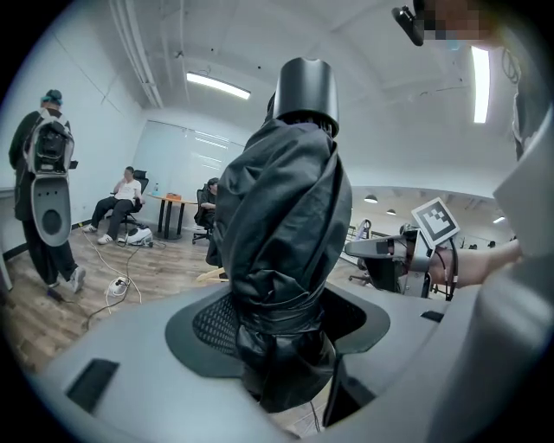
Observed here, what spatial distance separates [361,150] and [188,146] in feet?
15.362

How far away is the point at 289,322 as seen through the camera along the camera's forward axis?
7.9cm

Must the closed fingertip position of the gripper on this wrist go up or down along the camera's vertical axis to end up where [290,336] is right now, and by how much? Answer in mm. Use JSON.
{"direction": "down", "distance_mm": 35}

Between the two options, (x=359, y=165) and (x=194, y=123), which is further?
(x=359, y=165)

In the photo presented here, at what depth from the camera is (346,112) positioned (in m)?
2.572

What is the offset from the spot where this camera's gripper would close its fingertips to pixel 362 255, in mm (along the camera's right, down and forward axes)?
(140, 8, 91)

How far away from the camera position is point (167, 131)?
2.206 m

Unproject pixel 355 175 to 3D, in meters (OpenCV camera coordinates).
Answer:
(2.322, -1.355, 3.451)

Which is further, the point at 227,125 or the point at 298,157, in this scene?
the point at 227,125

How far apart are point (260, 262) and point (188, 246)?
2.651m

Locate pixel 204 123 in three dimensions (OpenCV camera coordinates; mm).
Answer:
(-1820, -2448, 2588)

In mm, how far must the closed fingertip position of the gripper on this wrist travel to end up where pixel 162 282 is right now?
1625

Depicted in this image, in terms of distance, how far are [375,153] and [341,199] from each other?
4.238 metres

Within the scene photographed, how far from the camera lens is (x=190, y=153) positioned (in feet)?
8.542

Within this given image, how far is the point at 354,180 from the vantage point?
137.28 inches

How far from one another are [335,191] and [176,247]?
2562mm

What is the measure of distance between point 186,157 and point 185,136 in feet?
1.833

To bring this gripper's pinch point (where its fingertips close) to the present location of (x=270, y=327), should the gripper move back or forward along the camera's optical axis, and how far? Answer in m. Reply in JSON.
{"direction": "back", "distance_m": 0.032}

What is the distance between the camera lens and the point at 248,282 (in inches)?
3.03

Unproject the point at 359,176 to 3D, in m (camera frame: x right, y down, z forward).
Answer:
(2.384, -1.268, 3.328)

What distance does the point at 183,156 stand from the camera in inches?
100.06

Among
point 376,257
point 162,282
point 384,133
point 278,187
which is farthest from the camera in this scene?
point 384,133

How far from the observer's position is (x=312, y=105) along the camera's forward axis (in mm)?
74

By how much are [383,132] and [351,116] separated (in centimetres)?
94.8

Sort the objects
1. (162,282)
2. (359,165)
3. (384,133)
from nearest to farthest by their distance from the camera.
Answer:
1. (162,282)
2. (384,133)
3. (359,165)

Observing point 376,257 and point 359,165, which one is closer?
point 376,257

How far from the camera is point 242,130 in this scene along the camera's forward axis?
10.225 ft
